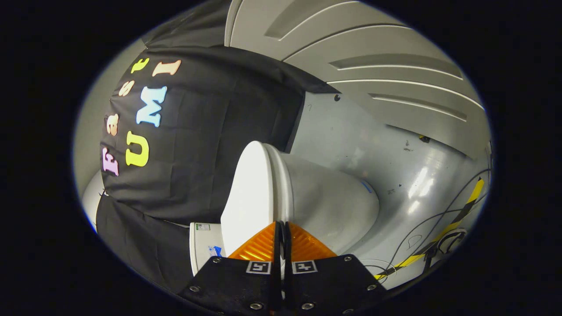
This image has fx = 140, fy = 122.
Looking at this photo, what's the depth of the surface at (258, 134)? Report lengths in m. Leave out the unit.
1.047

I need to know if the surface at (217, 135) is closer than 2 m to the camera. Return a boolean.
true

How far into the scene is the surface at (272, 93), counting from the camera? Report lengths in m. Leave out the unit.
0.981

What's the camera's distance to the surface at (204, 192)? Report lengths in m. Leave out the unit.
1.027

Estimate depth: the surface at (278, 103). Report lengths in m. Leave out the unit.
1.022

